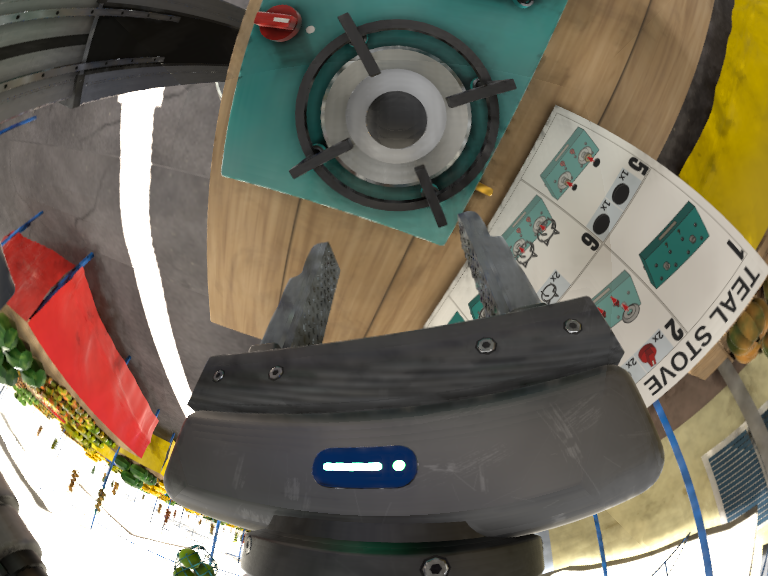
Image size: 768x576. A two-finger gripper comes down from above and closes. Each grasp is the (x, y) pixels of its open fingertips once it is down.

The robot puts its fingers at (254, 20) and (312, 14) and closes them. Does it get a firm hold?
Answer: Yes

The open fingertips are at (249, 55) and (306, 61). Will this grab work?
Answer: No

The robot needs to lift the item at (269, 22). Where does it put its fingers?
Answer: [[264, 49], [301, 0]]

